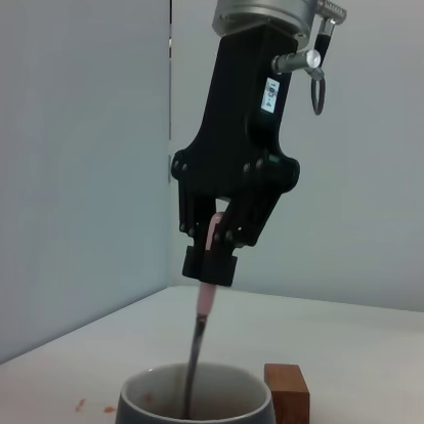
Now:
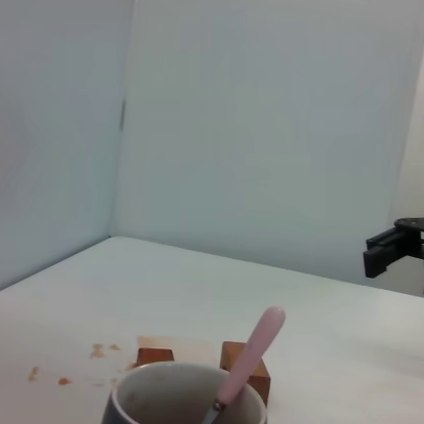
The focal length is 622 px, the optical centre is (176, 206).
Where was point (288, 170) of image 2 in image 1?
[336, 204]
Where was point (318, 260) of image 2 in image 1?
[379, 292]
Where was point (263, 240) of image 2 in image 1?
[320, 276]
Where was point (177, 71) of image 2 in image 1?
hidden
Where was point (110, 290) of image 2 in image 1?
[162, 332]
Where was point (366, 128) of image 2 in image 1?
[410, 153]
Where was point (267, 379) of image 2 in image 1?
[307, 394]
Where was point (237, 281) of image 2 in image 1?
[292, 317]
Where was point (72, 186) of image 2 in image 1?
[123, 238]
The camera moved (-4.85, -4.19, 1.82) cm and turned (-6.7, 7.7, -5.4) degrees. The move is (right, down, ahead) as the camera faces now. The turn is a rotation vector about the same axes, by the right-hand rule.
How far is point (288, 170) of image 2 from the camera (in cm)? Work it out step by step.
In image 1: (336, 204)
Lens distortion: small
Corrected for the turn = (336, 204) rotated by (6.7, -7.7, 5.4) degrees = (253, 143)
Disparity in x = 253 − 288 = -35 px
Pixels from centre = 253 − 176 = 77 px
Depth = (focal length × move right − pixels from centre × move ahead) ÷ disparity = (622 × (-4.85) − 77 × 1.82) ÷ (-35) = (-3016.7 − 140.14) ÷ (-35) = -3156.84 ÷ (-35) = 90.2 cm
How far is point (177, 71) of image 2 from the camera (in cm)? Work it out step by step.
In image 1: hidden, so can't triangulate
Estimated depth ≈ 90.0 cm
